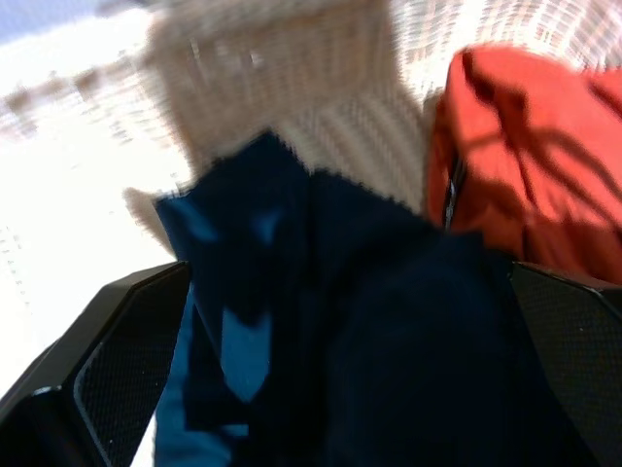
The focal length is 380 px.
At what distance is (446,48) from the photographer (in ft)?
0.560

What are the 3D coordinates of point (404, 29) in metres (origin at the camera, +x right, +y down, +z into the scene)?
(0.039, -0.084, 0.153)

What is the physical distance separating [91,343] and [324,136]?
0.129m

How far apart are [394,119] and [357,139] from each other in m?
0.021

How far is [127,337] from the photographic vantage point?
0.075m

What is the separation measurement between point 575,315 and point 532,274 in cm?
1.5

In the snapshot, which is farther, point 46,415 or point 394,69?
point 394,69

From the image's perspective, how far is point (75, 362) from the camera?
6.1 cm

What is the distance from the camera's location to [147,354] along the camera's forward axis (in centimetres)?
8.5

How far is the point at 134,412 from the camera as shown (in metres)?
0.080

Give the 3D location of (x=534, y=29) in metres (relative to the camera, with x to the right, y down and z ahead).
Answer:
(0.109, -0.101, 0.183)

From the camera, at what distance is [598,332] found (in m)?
0.077

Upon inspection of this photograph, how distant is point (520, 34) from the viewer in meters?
0.182

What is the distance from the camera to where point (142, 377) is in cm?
8.3

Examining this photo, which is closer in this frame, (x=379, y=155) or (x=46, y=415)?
(x=46, y=415)

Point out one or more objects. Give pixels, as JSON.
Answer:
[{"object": "navy garment", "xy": [320, 322]}]

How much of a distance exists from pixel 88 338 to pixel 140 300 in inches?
0.59
